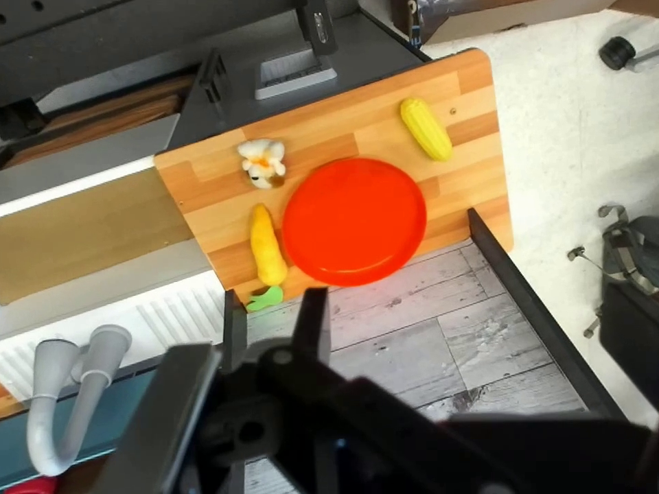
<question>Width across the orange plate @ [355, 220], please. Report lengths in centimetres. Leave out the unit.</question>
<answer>18.0</answer>
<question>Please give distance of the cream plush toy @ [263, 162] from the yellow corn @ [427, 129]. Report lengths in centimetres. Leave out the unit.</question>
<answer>18.9</answer>
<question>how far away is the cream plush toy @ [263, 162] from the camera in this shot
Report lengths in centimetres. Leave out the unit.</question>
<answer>55.2</answer>
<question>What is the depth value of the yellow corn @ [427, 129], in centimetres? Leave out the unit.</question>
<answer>57.8</answer>
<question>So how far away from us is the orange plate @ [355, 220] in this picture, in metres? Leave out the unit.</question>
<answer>0.633</answer>
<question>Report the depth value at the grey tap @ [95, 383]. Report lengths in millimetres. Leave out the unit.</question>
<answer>600</answer>
